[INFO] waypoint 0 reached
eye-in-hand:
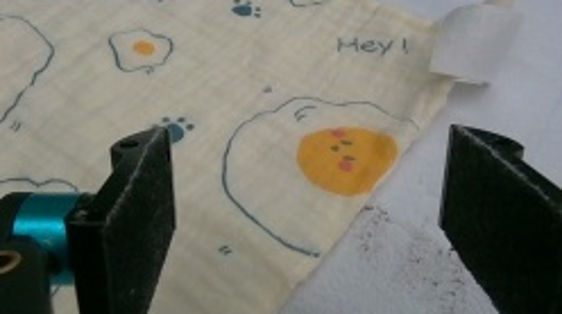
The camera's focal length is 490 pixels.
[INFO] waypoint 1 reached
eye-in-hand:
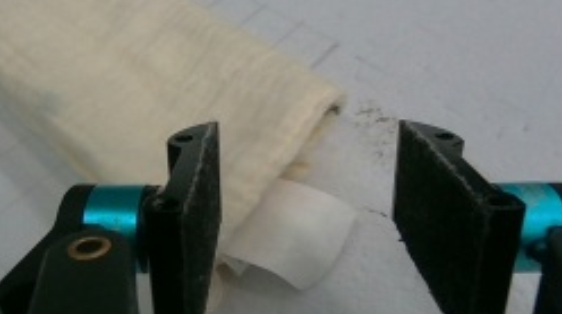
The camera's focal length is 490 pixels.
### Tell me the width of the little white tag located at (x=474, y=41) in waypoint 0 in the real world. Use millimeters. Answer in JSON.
{"estimate_mm": 32}

